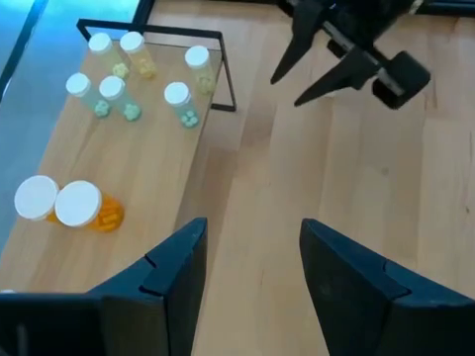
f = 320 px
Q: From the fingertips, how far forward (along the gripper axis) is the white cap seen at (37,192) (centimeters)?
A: approx. 20.1 cm
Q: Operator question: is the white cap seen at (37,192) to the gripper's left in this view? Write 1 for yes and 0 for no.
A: 1
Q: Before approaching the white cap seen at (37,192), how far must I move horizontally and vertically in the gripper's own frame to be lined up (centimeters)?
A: 20.1 cm to the left, 6.5 cm down
